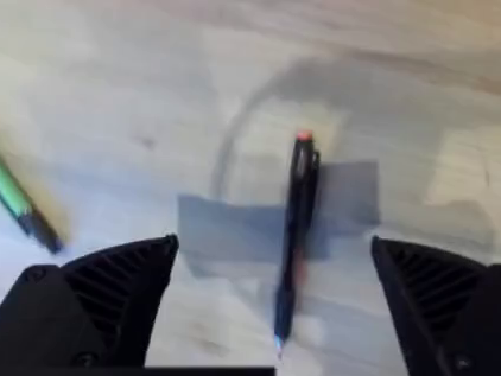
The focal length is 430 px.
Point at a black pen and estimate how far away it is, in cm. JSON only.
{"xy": [305, 158], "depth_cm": 25.1}
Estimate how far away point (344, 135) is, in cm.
25.5
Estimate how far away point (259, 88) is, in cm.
25.3
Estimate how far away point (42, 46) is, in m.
0.260
